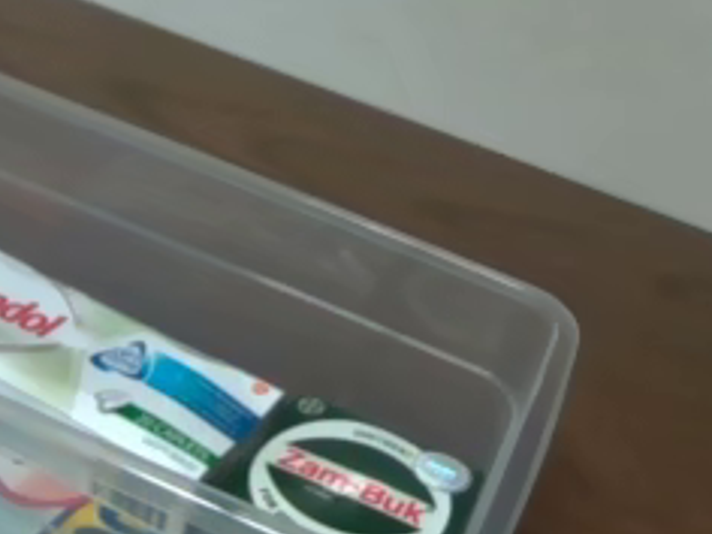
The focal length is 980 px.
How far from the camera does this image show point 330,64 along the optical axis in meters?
0.643

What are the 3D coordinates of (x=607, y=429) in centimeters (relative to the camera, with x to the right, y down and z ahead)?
(11.0, 7.1, 41.6)

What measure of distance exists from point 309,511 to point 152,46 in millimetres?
474

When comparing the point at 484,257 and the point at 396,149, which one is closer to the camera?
the point at 484,257

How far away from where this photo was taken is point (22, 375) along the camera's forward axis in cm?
30.0

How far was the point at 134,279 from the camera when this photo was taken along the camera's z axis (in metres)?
0.363

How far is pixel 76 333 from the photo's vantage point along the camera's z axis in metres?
0.316

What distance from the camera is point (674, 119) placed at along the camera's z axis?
56.7 cm

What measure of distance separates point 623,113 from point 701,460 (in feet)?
0.803

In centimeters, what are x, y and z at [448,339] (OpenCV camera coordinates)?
(3.1, 2.4, 32.3)

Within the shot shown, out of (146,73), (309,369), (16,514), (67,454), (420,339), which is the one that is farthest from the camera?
(146,73)

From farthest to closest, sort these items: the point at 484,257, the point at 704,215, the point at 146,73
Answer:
the point at 146,73, the point at 704,215, the point at 484,257

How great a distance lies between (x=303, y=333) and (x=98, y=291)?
0.080 m

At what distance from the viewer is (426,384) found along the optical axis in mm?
333

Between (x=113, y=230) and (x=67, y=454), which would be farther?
(x=113, y=230)

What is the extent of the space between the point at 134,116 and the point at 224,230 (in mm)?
262

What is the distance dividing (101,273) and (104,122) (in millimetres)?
57

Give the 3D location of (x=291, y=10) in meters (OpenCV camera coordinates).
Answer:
(-0.040, -0.165, 0.638)

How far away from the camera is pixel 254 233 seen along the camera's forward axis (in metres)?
0.339

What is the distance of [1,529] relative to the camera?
0.916 feet

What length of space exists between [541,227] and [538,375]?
0.964 feet

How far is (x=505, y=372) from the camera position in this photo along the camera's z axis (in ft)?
1.031

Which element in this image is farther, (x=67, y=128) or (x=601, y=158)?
(x=601, y=158)
